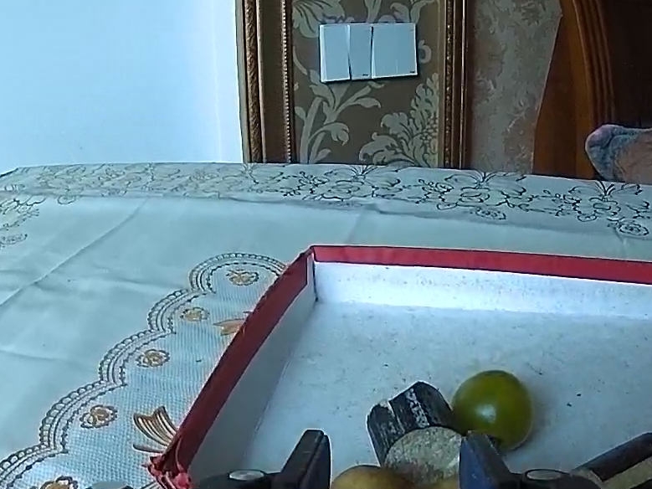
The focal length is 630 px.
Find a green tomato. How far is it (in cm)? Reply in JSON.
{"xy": [491, 408], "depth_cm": 24.0}
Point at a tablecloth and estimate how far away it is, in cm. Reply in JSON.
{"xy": [25, 324], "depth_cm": 34.0}
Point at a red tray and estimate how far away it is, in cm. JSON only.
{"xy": [557, 264], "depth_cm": 34.4}
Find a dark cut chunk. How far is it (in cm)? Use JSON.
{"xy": [414, 437], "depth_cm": 21.7}
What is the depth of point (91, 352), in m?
0.32
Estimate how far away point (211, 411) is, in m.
0.24
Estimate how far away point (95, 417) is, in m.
0.27
